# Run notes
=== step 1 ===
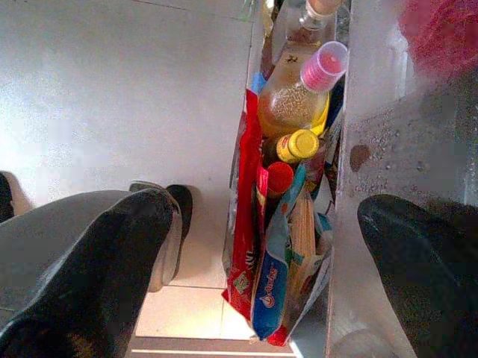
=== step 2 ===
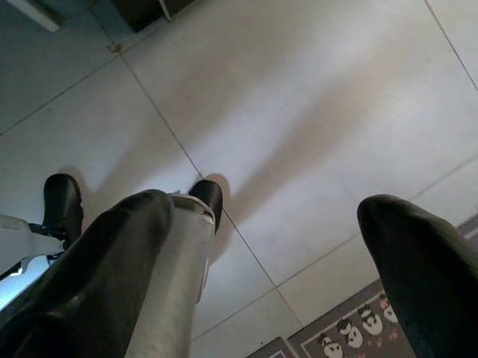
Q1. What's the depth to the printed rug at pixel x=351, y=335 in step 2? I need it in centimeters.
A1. 62.0 cm

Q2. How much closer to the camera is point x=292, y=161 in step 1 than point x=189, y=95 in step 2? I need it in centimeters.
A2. 25.0 cm

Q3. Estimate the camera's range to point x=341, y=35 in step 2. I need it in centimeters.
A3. 58.8 cm

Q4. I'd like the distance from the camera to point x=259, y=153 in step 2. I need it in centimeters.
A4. 60.4 cm

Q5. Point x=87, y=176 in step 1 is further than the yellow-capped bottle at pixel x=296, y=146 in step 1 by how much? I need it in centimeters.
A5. 32.0 cm

